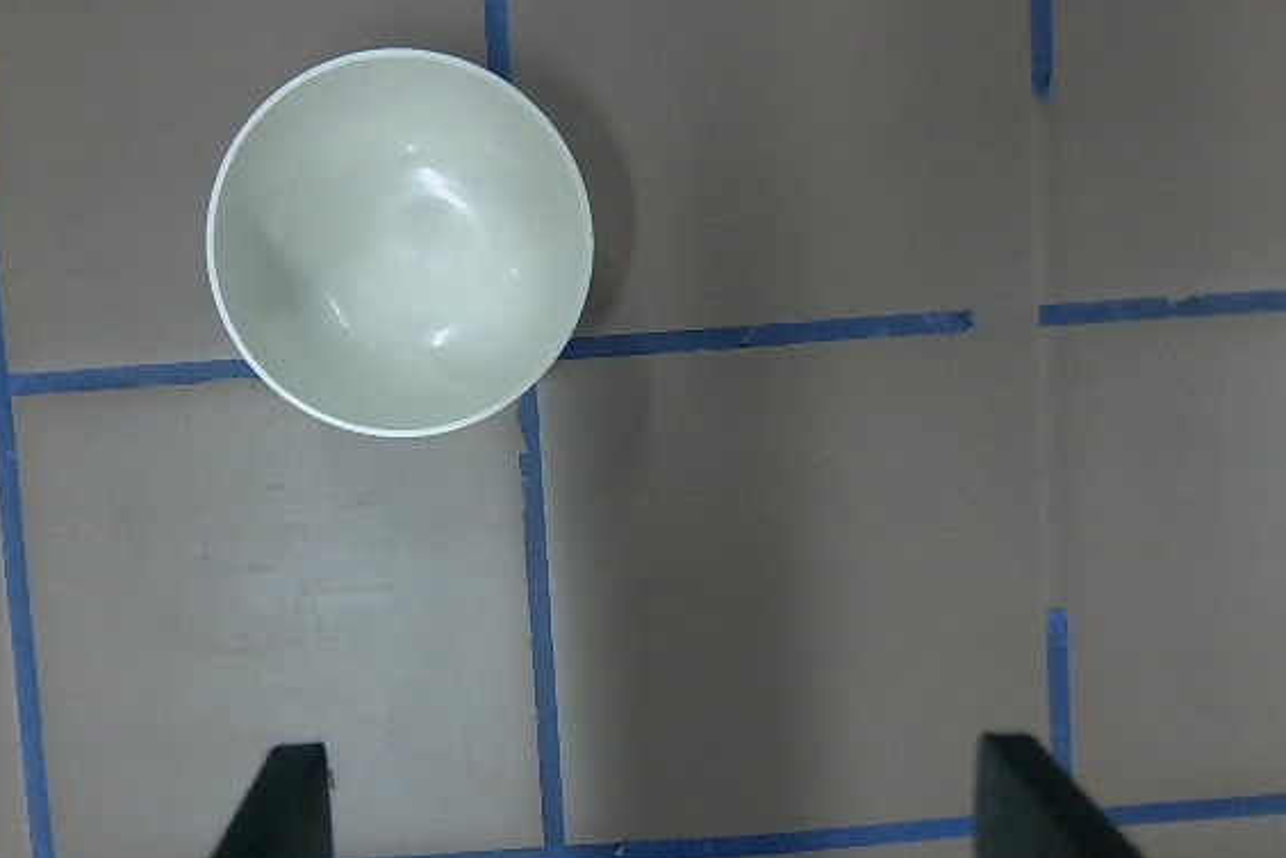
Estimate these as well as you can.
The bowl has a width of 150 mm.
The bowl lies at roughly 474 mm from the camera.
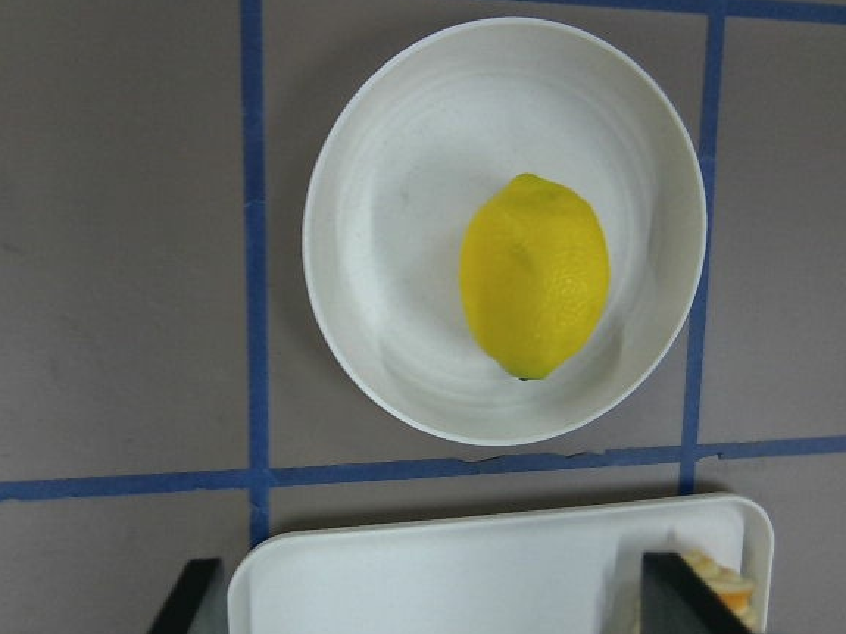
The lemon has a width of 74 mm.
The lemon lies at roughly 282 mm from the camera.
